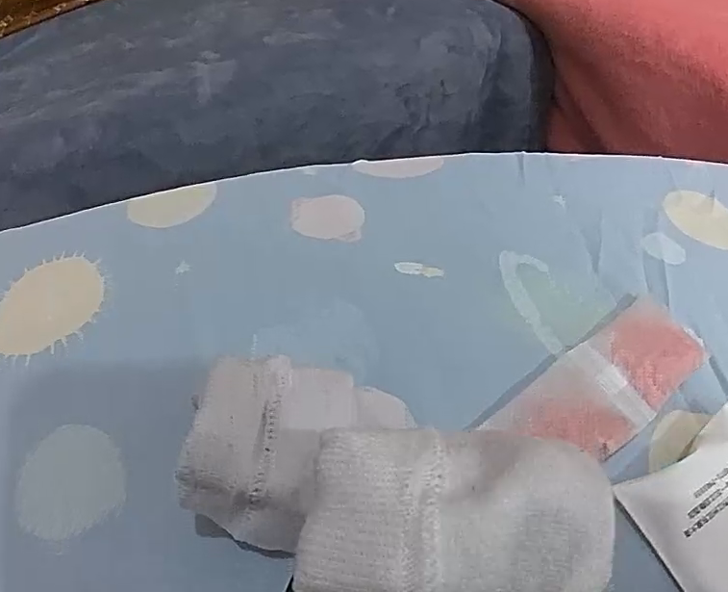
(1) From this vantage point, how far off is the white sock @ 452,553?
Solution: roughly 8cm
(2) From this vantage point, how far off is the blue dotted sheet @ 59,381?
Solution: roughly 22cm
(3) From this vantage point, how far off is the grey-blue cushion @ 174,102?
Solution: roughly 41cm
(4) From this vantage point, how far off is the spot at 448,504?
Solution: roughly 9cm
(5) From this vantage point, how far off is the spot at 543,370?
Solution: roughly 21cm
(6) From this vantage point, how far off is the spot at 425,34?
Solution: roughly 50cm
(7) How far into the scene is the spot at 423,361, counting from the camera?
Solution: roughly 21cm
